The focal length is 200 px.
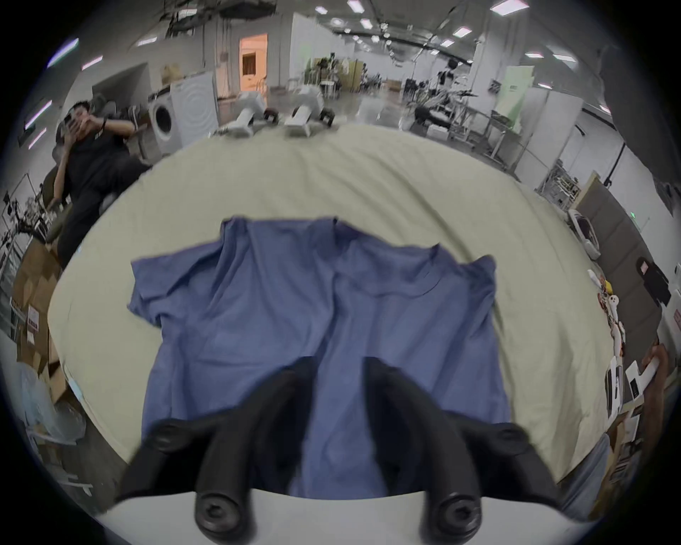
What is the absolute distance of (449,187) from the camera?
1.453 ft

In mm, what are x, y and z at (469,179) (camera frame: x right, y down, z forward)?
(415, -301, 516)

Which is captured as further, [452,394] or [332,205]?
[332,205]

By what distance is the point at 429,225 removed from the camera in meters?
0.332

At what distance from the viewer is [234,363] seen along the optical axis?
0.557 ft

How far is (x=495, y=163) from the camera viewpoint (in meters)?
2.489

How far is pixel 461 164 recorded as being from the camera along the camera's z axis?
0.595 meters

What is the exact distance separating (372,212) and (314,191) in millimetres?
115

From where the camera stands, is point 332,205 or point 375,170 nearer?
point 332,205

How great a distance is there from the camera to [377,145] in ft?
1.821

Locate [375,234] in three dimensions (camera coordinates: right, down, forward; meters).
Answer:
(0.053, -0.059, 0.300)

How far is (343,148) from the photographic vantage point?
1.646 feet

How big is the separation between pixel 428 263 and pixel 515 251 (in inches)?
11.02

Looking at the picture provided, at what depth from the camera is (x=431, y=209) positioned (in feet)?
1.195

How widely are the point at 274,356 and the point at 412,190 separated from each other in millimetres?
406

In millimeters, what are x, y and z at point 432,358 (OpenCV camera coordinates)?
(103, 95, 199)

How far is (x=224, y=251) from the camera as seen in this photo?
0.232 metres

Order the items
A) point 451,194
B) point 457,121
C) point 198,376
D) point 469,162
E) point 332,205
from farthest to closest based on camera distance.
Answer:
point 457,121, point 469,162, point 451,194, point 332,205, point 198,376

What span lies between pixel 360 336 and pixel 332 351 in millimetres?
34

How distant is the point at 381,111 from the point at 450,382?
466.5 centimetres

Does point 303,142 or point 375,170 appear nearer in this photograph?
point 375,170

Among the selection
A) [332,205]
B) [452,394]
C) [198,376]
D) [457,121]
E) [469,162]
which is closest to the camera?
[198,376]

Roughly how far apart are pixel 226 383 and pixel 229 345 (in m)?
0.041
